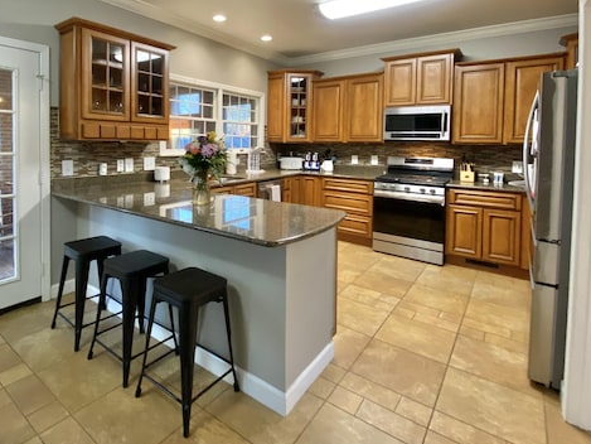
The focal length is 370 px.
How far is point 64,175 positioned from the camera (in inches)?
116

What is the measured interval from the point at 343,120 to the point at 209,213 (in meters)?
3.57

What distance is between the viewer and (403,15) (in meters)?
3.86

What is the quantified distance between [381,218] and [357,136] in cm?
124

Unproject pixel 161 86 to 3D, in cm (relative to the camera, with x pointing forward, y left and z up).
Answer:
(338, 131, 133)

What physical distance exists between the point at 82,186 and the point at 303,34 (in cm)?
316

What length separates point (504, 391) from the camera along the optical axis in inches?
89.4

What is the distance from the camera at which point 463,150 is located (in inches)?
188

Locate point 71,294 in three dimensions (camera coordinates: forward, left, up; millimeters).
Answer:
(3066, 1983, -638)

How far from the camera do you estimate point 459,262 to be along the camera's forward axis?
4.43m

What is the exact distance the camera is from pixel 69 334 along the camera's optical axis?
8.14 feet

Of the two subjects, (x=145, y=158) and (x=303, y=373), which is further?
(x=145, y=158)

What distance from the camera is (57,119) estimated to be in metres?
2.82

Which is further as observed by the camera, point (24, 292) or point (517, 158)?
point (517, 158)

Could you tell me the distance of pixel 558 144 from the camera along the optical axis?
2064 millimetres

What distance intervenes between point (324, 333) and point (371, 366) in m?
0.36

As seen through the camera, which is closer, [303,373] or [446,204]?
[303,373]

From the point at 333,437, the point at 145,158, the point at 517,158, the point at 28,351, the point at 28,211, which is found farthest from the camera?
the point at 517,158

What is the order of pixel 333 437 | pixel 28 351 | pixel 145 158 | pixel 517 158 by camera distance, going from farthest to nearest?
pixel 517 158, pixel 145 158, pixel 28 351, pixel 333 437

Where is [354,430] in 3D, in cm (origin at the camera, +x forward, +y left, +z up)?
(187, -27, -99)

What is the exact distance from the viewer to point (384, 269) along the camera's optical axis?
13.7 feet

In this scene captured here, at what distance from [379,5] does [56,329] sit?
12.6ft

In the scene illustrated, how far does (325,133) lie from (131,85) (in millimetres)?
2989
